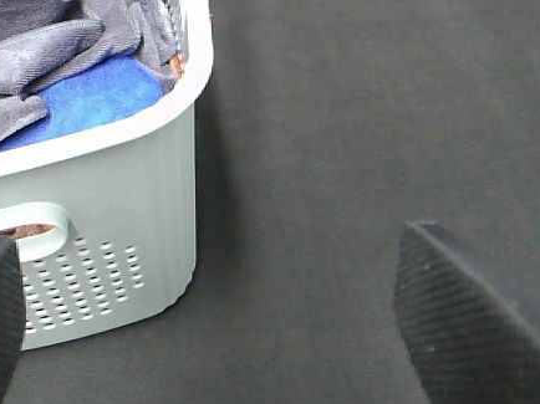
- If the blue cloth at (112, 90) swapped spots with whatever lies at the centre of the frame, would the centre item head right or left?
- Left
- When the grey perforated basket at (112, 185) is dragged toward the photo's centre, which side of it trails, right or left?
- Left
